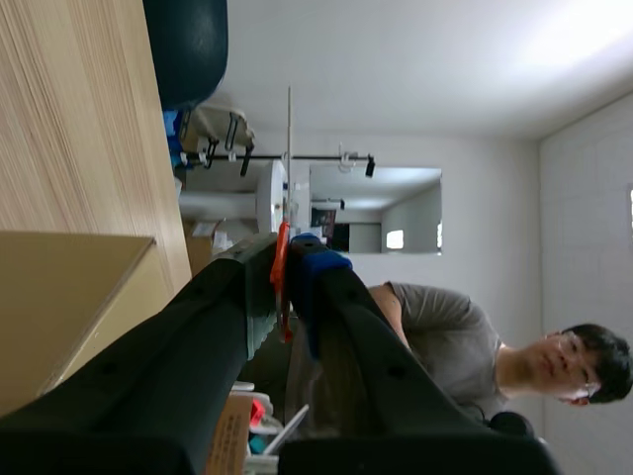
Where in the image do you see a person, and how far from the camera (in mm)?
(435, 337), 977 mm

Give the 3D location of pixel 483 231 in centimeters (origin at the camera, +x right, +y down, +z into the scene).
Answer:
(104.1, -2.7, 250.0)

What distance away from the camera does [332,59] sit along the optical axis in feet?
5.296

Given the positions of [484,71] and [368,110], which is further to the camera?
[368,110]

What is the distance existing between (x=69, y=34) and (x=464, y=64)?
5.452 ft

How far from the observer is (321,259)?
10.2cm

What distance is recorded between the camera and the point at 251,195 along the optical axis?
91.83 inches

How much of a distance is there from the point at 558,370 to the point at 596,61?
1.378 meters

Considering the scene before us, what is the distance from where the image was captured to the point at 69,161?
289mm

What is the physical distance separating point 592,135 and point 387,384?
2.528 metres

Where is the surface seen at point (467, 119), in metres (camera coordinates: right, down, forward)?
(0.834, -0.668, 2.217)

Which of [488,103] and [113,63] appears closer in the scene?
[113,63]

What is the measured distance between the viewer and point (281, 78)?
177.0 centimetres

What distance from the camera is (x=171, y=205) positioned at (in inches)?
20.00

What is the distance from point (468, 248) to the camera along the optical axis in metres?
2.499

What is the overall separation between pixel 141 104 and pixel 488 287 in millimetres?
2476

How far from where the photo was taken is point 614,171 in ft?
6.288

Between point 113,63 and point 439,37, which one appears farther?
point 439,37
